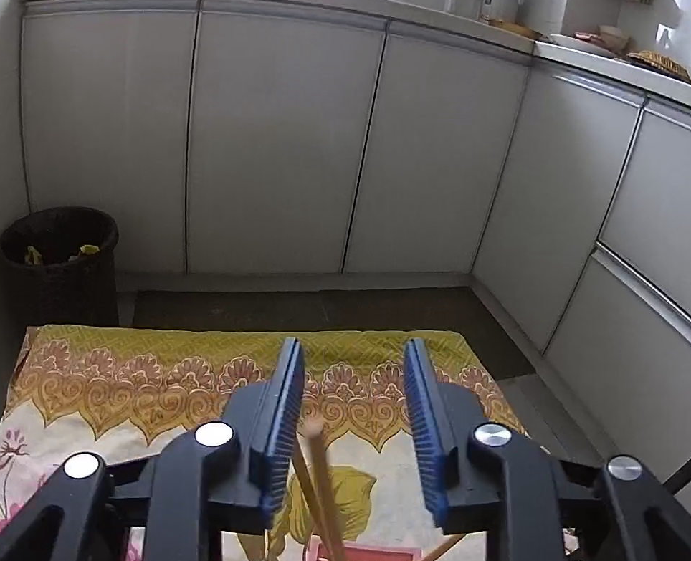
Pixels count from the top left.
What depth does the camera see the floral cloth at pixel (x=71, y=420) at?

385 mm

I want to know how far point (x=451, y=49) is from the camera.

886 mm

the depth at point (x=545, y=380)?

1013 mm

